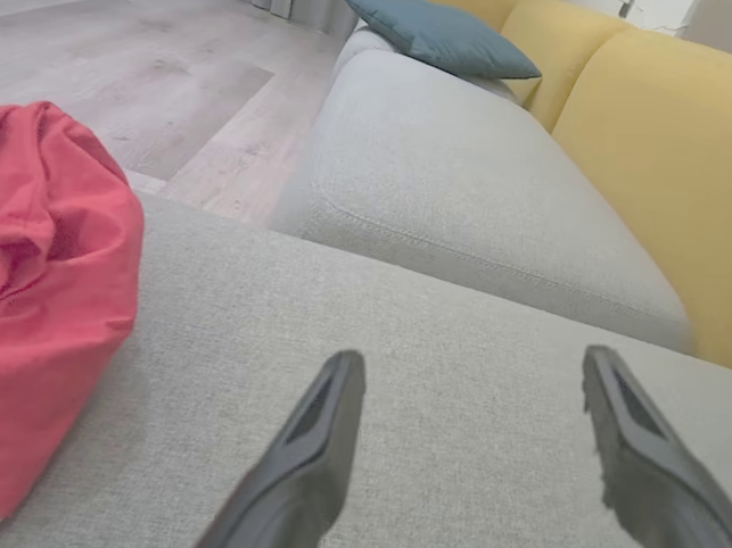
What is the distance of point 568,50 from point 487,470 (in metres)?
1.675

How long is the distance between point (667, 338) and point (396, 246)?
1.266 feet

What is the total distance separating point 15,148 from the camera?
250mm

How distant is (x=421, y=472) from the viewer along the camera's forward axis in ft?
0.882

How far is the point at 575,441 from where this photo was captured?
316mm

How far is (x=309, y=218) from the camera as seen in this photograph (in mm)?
649

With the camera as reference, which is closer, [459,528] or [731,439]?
[459,528]

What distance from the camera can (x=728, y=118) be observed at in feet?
2.753

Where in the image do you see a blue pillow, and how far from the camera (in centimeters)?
[441, 35], 163.7 centimeters

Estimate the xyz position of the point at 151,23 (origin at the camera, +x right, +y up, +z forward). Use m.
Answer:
(-0.817, 0.974, 2.398)

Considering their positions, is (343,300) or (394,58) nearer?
(343,300)

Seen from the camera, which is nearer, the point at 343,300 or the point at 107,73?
the point at 343,300

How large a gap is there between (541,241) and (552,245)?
0.016 meters

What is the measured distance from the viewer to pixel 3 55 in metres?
1.609

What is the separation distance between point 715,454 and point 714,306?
1.525 ft

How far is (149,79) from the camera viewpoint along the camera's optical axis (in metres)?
1.820

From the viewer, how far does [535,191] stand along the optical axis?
82.4 cm

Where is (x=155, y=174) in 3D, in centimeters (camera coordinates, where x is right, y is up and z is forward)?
(-44.8, 21.3, 132.1)
